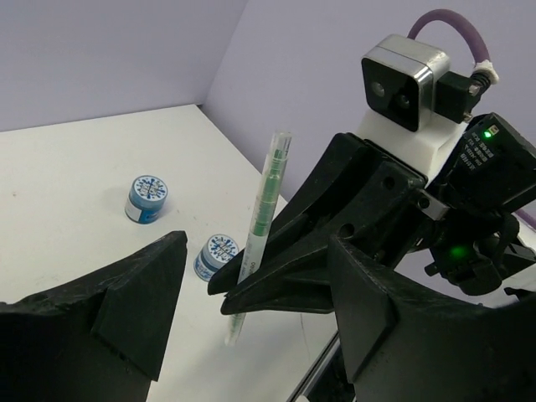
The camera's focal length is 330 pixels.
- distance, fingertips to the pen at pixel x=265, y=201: 0.02 m
